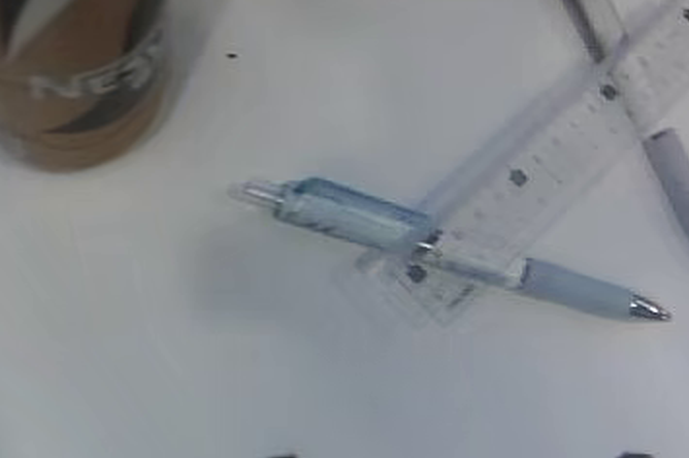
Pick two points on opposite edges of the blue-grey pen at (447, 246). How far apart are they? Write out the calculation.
Real size ≈ 14.8 cm
Edges: (248, 182), (668, 318)
Apparent size = √((668 - 248)² + (318 - 182)²) = 441 px
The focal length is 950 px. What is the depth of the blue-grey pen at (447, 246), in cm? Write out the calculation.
Depth = focal length · real size / apparent size = 950 · 14.8 / 441 = 31.9 cm
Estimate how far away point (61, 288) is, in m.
0.284
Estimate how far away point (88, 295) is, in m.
0.285
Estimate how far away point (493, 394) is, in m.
0.310
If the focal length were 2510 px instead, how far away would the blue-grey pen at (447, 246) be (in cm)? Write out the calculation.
Depth = focal length · real size / apparent size = 2510 · 14.8 / 441 = 84.2 cm
